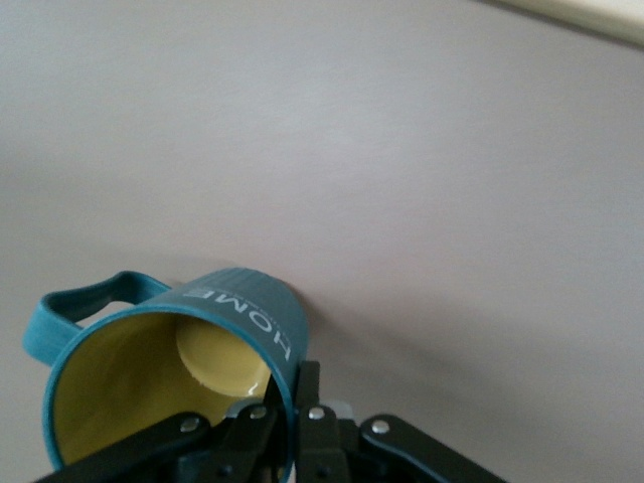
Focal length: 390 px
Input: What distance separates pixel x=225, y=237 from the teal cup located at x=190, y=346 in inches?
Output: Around 2.6 inches.
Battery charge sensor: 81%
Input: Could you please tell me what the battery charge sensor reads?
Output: The battery charge sensor reads 81%.
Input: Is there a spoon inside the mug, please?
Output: No, there isn't.
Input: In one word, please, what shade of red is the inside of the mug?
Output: Yellow
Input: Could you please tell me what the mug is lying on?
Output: The mug is lying on a plain, pale surface.
